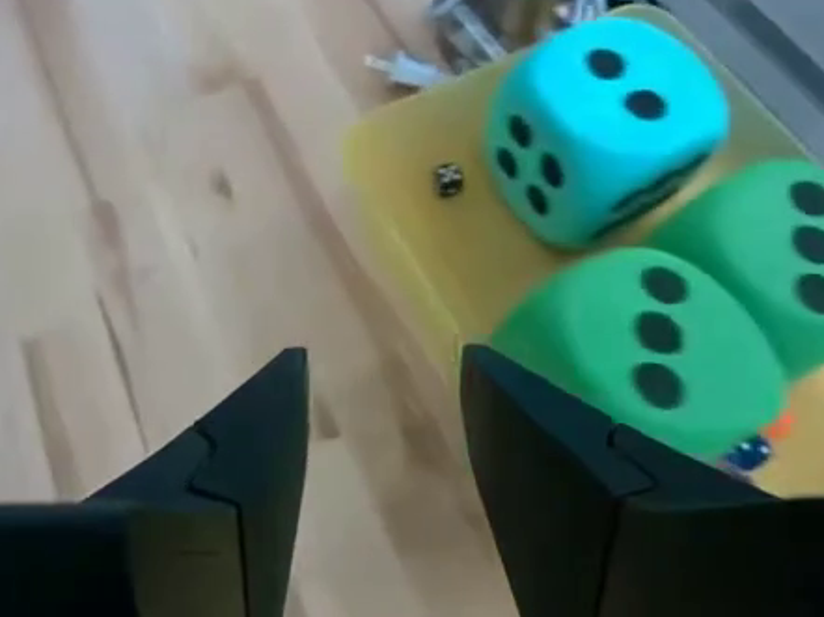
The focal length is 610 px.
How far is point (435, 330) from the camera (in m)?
0.308
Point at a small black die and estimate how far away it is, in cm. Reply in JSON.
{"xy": [448, 176], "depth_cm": 33.0}
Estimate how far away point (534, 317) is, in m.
0.228
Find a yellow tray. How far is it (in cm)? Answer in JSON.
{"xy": [465, 260], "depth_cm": 32.4}
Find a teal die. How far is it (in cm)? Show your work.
Location: (610, 103)
Endpoints: (548, 42), (652, 206)
Span in the image = √((652 − 548)² + (206 − 42)²) = 194 px
Physical span ≈ 8.9 cm
Distance = focal length × physical span ÷ span in the image = 610 × 8.9 ÷ 194 = 28.0 cm
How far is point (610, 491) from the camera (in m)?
0.060
